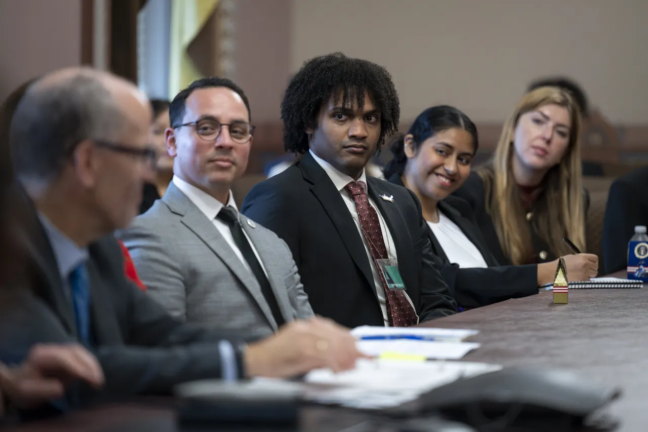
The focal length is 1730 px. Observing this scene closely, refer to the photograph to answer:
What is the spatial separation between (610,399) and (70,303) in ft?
2.72

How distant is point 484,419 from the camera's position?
79.2 inches

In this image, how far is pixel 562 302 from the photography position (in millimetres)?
4547

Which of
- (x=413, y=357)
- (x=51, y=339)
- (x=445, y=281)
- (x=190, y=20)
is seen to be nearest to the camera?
(x=51, y=339)

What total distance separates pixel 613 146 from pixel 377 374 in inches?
405

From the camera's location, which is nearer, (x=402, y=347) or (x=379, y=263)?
(x=402, y=347)

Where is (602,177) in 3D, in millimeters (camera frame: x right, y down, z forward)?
(1704, -235, 10570)

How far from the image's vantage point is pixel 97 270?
8.96ft

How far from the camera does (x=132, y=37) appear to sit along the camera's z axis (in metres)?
9.06

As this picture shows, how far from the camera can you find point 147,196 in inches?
266

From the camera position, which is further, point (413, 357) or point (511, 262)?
point (511, 262)

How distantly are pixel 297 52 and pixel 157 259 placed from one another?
9.76m

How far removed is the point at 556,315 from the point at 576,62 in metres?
9.16

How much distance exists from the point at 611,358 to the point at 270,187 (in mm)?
2312

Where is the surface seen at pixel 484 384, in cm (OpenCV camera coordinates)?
(19, 19, 200)

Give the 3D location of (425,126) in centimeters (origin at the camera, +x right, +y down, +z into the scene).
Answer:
(39, -35, 669)

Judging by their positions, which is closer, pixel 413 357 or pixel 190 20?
pixel 413 357

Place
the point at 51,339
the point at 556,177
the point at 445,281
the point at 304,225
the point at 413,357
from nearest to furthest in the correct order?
1. the point at 51,339
2. the point at 413,357
3. the point at 304,225
4. the point at 445,281
5. the point at 556,177

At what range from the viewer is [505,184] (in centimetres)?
733

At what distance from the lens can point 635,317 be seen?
3965mm

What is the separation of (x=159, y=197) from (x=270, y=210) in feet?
6.76

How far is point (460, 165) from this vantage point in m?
6.57

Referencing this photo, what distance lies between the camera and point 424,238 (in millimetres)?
5781
